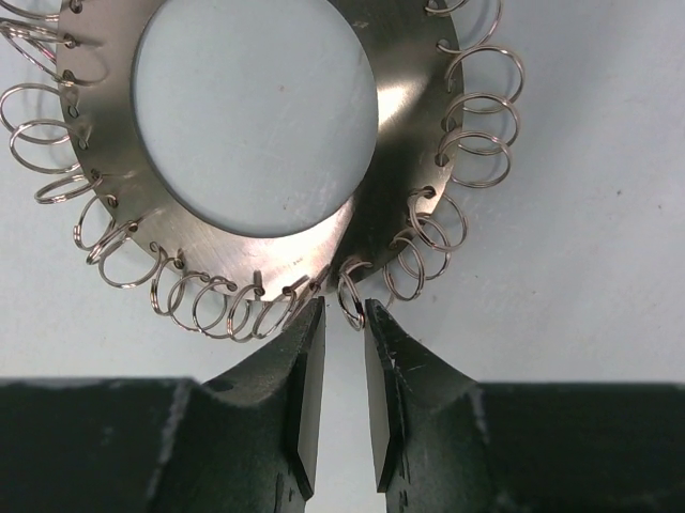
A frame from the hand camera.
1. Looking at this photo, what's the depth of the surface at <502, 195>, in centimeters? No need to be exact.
15cm.
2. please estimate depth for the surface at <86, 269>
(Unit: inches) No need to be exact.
I'd estimate 7in.
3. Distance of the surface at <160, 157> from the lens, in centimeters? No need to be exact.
I'd estimate 16cm.
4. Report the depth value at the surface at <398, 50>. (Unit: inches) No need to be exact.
The depth is 5in.
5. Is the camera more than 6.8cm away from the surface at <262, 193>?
yes
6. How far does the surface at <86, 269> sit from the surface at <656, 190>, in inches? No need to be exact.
roughly 9in
